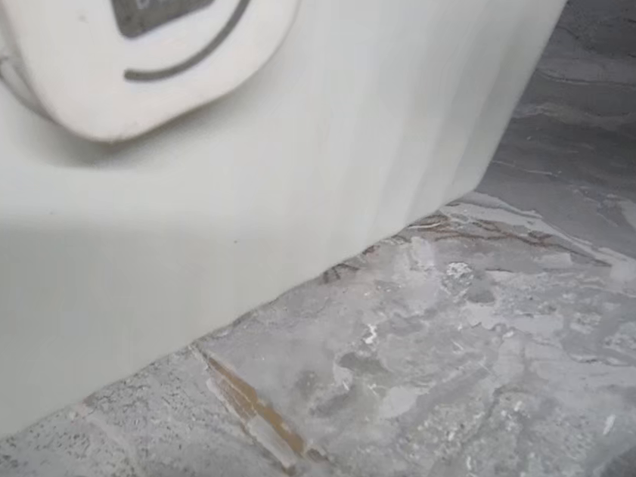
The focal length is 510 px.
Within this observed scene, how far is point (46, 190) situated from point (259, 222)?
0.229 ft

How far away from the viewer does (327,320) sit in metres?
0.202

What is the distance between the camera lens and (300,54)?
0.402 feet

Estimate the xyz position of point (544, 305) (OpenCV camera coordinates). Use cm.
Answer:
(7.9, 2.5, 21.9)

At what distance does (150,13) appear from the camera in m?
0.078

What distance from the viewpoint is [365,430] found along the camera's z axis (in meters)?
0.174

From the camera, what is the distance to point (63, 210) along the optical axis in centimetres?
10.3

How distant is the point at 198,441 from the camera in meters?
0.162

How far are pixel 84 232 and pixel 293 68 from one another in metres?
0.061

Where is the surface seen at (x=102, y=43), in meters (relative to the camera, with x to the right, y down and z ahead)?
(-0.033, -0.029, 0.075)

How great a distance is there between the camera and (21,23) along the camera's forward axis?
0.066 metres

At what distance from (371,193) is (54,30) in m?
0.133

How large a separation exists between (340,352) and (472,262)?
0.070 meters

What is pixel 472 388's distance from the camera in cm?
19.0

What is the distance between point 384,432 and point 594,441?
6.2 centimetres

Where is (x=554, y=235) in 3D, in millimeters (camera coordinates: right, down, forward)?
(91, 0, 246)

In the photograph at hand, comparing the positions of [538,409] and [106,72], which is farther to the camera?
[538,409]

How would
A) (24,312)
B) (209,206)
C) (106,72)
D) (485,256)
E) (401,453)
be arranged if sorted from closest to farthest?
(106,72) → (24,312) → (209,206) → (401,453) → (485,256)

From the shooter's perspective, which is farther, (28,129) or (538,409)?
(538,409)

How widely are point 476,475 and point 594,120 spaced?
0.659 ft

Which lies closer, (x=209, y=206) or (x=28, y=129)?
(x=28, y=129)

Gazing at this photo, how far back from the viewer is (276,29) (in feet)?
0.310

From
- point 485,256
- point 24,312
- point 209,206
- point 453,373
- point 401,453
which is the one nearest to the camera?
point 24,312
